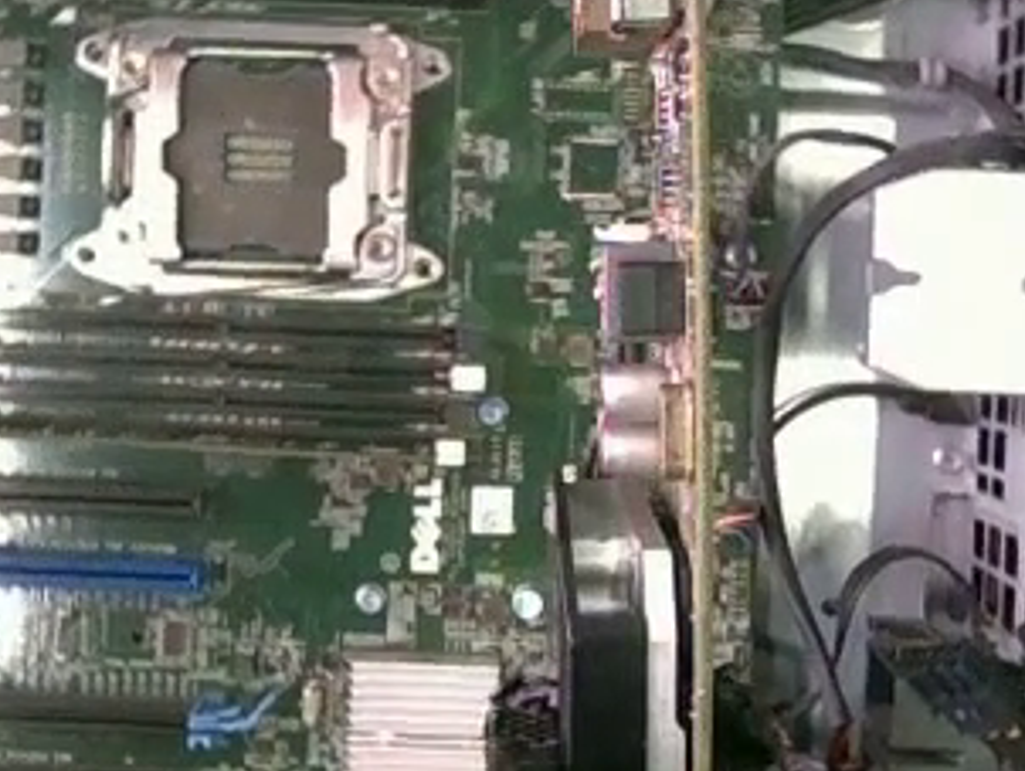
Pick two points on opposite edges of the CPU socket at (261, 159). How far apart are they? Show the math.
Real size ≈ 8.4 cm
Edges: (103, 154), (408, 164)
Apparent size = √((408 - 103)² + (164 - 154)²) = 305 px
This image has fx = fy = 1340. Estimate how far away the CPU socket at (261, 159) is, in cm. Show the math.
Depth = focal length × real size / apparent size = 1340 × 8.4 / 305 = 36.9 cm
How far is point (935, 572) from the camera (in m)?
0.39
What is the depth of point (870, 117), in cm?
38.7
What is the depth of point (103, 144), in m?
0.37
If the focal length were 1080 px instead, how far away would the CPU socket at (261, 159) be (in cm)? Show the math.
Depth = focal length × real size / apparent size = 1080 × 8.4 / 305 = 29.7 cm
